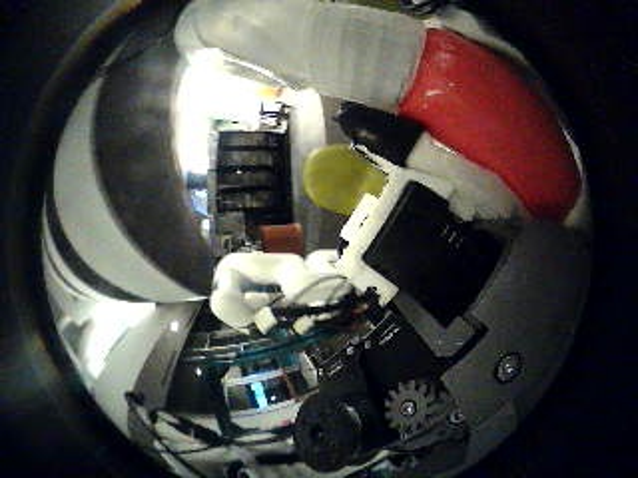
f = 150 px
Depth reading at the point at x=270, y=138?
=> 10.3 feet
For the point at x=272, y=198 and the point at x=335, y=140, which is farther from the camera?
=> The point at x=272, y=198
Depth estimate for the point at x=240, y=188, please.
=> 10.4 feet
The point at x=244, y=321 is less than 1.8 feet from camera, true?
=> Yes
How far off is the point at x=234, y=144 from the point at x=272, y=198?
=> 5.2 feet
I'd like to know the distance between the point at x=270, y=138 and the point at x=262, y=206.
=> 5.5 feet
